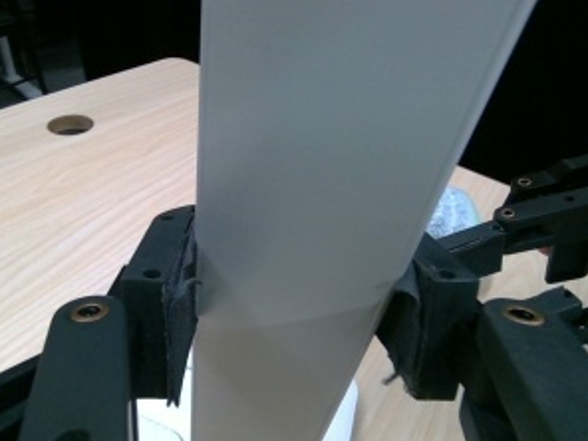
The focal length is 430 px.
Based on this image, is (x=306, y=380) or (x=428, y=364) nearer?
(x=428, y=364)

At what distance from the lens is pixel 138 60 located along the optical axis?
1590mm

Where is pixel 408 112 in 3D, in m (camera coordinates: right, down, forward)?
(0.016, -0.016, 0.064)

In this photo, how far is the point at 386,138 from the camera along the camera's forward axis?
0.067 m

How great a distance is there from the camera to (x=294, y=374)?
0.332ft

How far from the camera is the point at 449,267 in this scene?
0.084 m

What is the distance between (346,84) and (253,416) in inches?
3.80

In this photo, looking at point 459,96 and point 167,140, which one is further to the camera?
point 167,140

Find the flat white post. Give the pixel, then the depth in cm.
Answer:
(320,161), 7.0 cm

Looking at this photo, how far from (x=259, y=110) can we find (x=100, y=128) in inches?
17.84

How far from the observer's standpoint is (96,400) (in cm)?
4.9

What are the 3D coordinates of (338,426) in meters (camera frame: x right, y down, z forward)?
(0.024, 0.113, 0.241)

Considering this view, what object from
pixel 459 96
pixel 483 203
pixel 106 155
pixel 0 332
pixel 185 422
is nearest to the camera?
pixel 459 96

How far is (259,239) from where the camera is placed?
8.0cm

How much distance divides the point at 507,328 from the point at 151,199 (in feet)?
1.140

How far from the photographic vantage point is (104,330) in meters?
0.062

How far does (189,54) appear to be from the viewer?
1.551 metres

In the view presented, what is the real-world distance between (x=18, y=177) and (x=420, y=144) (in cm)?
40.7
